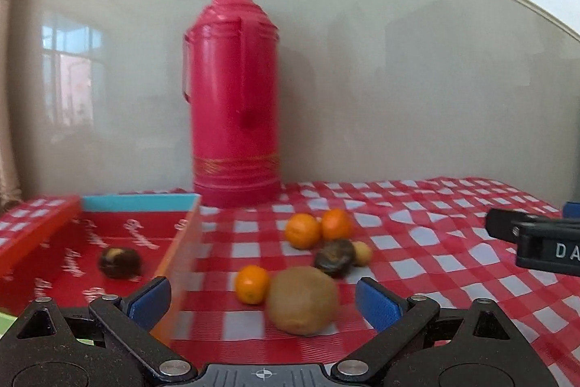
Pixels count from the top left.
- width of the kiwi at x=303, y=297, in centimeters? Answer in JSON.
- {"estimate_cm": 4.7}
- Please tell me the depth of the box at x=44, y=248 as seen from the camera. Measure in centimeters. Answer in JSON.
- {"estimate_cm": 23.9}
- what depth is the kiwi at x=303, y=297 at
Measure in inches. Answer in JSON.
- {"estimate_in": 7.2}
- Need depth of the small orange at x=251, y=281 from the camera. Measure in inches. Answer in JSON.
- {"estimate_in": 8.6}
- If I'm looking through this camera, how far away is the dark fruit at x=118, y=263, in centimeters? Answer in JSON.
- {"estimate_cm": 23.5}
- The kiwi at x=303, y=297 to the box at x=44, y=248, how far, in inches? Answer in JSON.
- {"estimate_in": 9.8}
